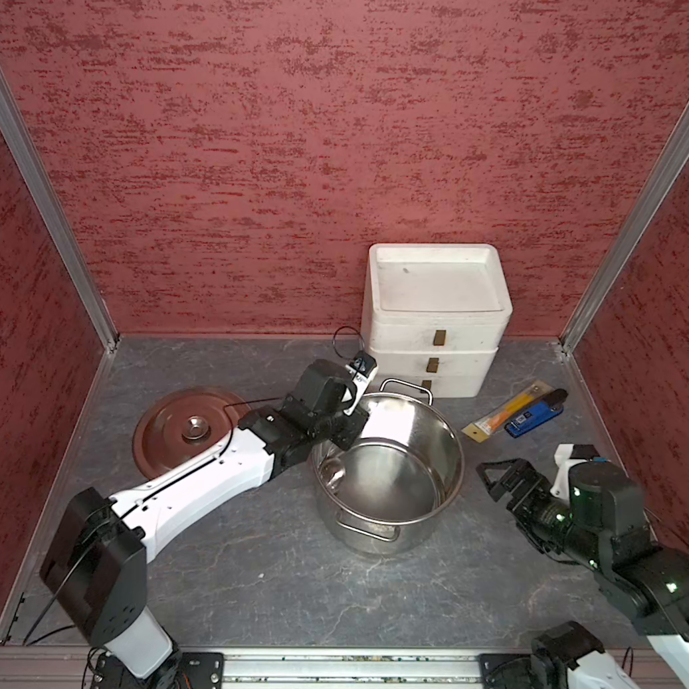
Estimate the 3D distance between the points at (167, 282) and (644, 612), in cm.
106.2
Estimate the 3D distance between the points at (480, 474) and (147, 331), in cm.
93.4
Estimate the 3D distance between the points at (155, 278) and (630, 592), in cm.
105.7
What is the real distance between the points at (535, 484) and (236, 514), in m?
0.553
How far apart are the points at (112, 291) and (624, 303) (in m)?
1.178
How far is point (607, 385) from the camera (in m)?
1.119
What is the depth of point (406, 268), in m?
1.034
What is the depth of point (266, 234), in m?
1.042
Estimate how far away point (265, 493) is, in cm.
96.1
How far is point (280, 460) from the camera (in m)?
0.587
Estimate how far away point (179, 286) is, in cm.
114.8
